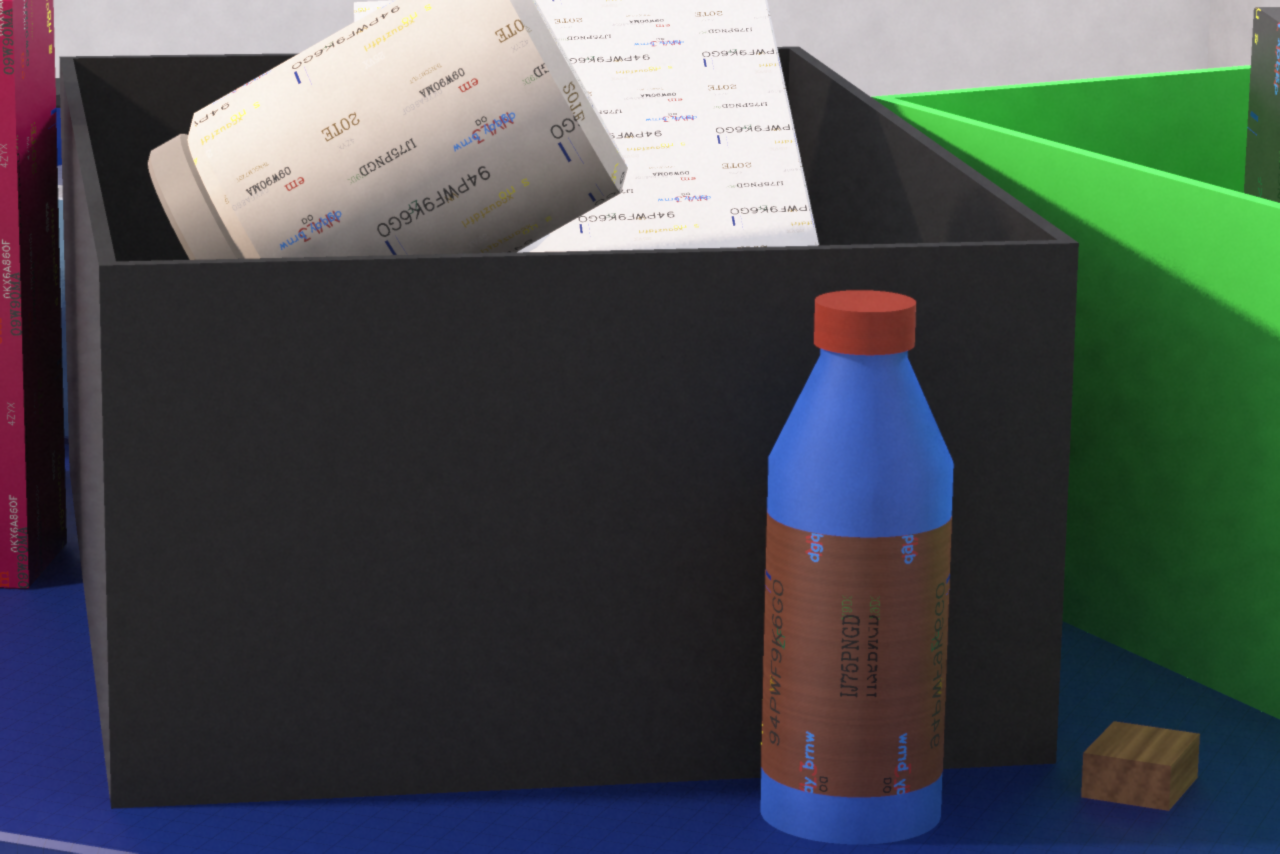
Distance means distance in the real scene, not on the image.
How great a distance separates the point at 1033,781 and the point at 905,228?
0.250m

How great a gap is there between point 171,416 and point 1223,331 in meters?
0.359

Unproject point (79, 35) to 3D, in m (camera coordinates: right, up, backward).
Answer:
(-0.711, 0.497, -4.789)

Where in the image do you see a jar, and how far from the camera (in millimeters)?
[396,142], 1163 millimeters

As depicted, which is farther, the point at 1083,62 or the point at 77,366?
the point at 1083,62

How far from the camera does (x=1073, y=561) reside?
1348 mm

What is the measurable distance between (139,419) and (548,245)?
205mm

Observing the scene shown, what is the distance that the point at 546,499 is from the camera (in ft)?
3.795

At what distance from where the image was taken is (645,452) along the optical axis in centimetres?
115.9

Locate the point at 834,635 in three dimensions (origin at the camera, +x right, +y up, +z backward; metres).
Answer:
(0.058, -0.062, -1.120)

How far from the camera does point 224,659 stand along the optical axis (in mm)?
1151

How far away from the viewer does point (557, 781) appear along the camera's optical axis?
118.0 cm

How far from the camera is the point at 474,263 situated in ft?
3.722

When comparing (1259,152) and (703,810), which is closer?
(703,810)

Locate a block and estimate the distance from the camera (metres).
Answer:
(1140, 765), 1.168 metres

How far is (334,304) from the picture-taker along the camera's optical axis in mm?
1130

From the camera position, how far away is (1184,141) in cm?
150.0

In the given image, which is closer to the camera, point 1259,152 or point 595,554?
point 595,554

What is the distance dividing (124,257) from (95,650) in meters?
0.290
